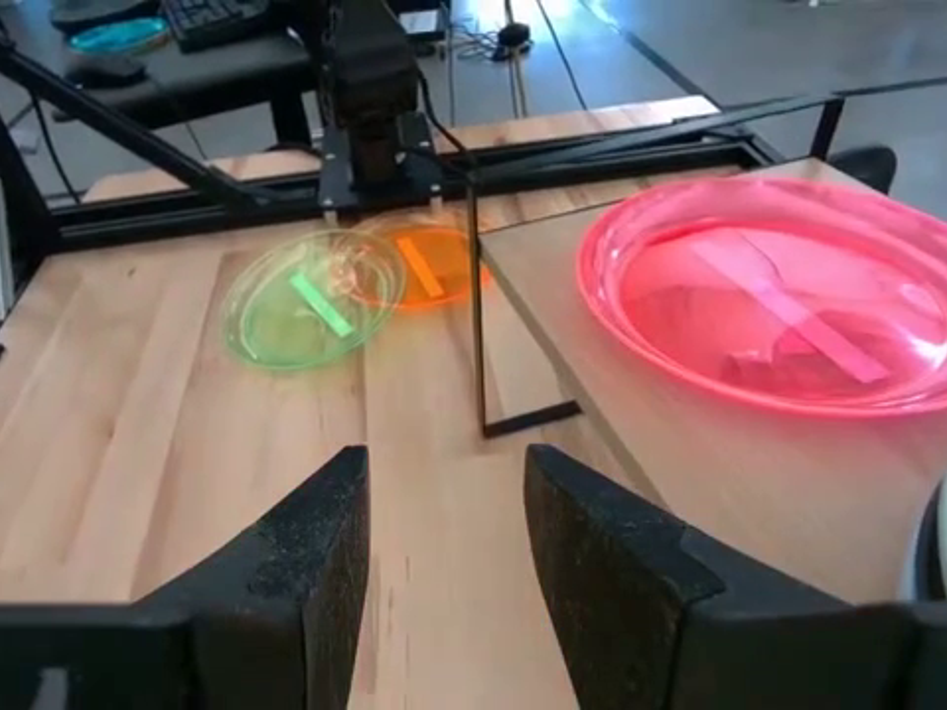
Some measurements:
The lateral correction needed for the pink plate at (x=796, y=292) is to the right.
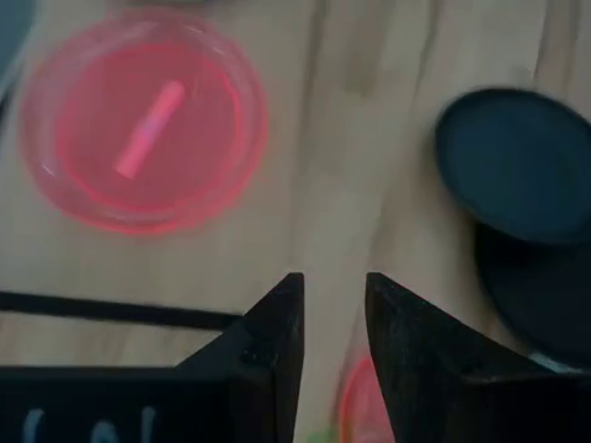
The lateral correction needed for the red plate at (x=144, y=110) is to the left.
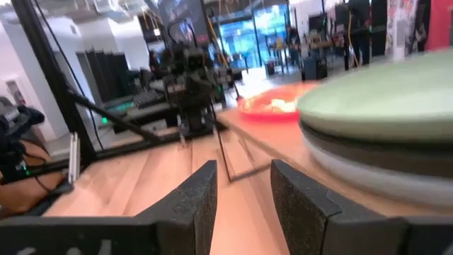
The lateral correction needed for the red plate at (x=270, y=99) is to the right.
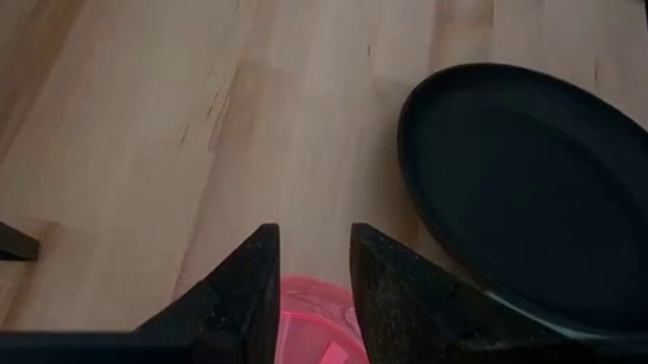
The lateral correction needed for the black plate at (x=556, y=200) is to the right.
